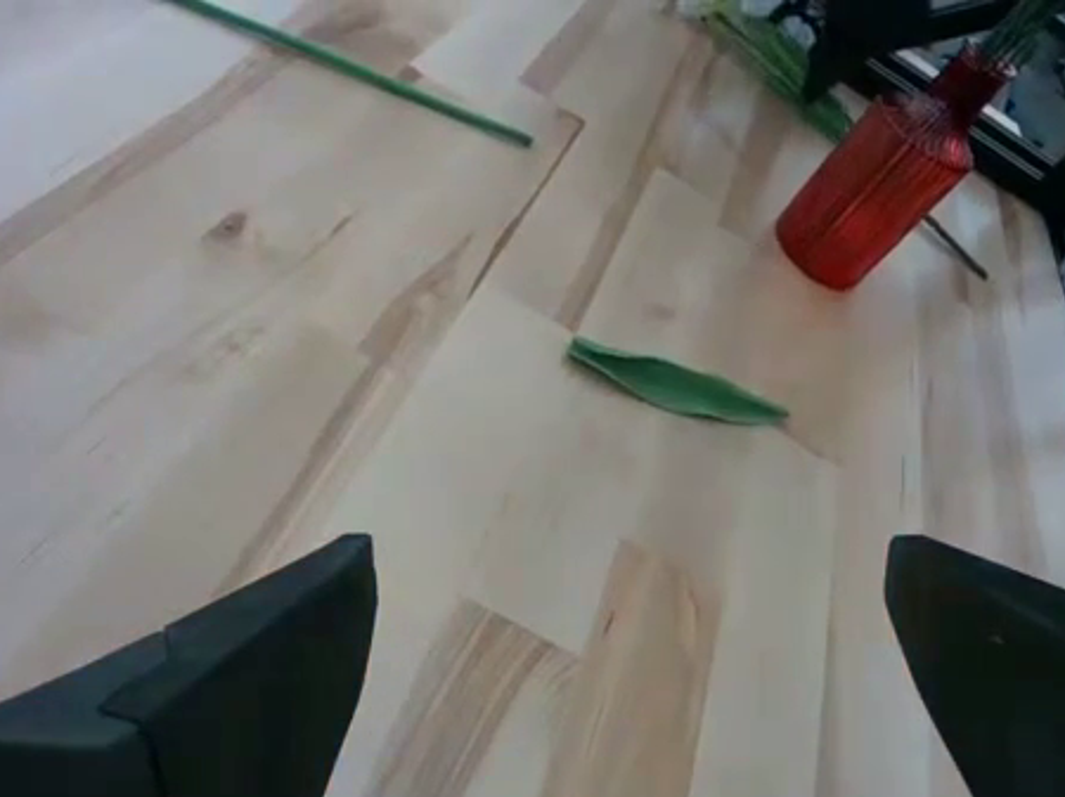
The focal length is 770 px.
- Looking at a transparency of this image from the side where it reads correctly, is the red vase at 900,162 to the right or left? Answer in JSON.
- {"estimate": "right"}
- If the camera panned right, would the red vase at 900,162's distance from the centre of the view grow? Answer in JSON.
- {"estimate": "no"}
